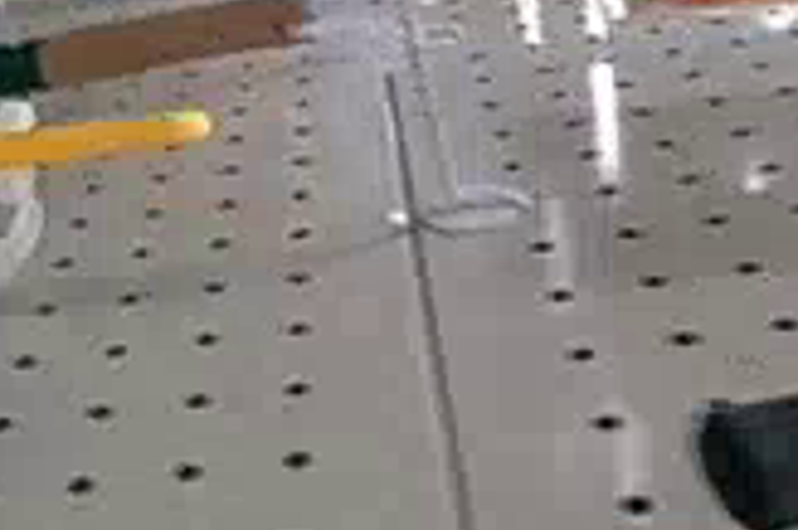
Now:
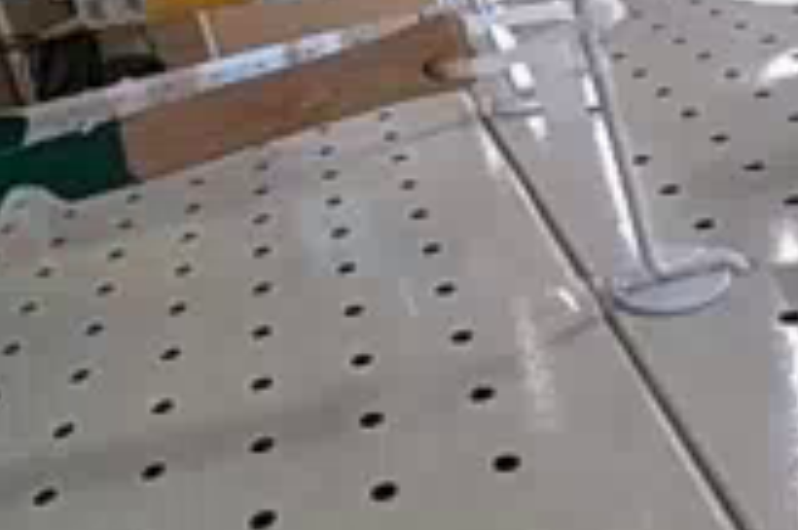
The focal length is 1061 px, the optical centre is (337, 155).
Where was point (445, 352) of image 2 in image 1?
[285, 244]
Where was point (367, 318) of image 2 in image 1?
[235, 211]
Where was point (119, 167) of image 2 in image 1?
[36, 77]
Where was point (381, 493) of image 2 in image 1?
[204, 341]
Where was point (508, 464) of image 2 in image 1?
[300, 330]
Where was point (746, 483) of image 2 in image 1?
[457, 360]
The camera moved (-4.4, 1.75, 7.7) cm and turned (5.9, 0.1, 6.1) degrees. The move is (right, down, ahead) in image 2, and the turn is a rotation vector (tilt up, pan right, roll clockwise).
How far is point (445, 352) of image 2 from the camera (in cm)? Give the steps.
Match in image 1: (285, 244)
Lens distortion: small
With the camera's turn undone = (285, 244) rotated by (-5.9, -0.1, -6.1) degrees = (298, 360)
Parallax in x = 298 - 445 = -147 px
Pixels from centre = 298 - 337 = -39 px
Depth = (focal length * move right - pixels from centre * move ahead) / parallax = (1061 * (-4.4) - (-39) * 7.7) / (-147) = (-4668.4 - (-300.3)) / (-147) = -4368.1 / (-147) = 29.7 cm
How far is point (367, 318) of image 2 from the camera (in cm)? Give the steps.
Match in image 1: (235, 211)
Lens distortion: small
With the camera's turn undone = (235, 211) rotated by (-5.9, -0.1, -6.1) degrees = (244, 332)
Parallax in x = 244 - 367 = -123 px
Pixels from centre = 244 - 337 = -93 px
Depth = (focal length * move right - pixels from centre * move ahead) / parallax = (1061 * (-4.4) - (-93) * 7.7) / (-123) = (-4668.4 - (-716.1)) / (-123) = -3952.3 / (-123) = 32.1 cm
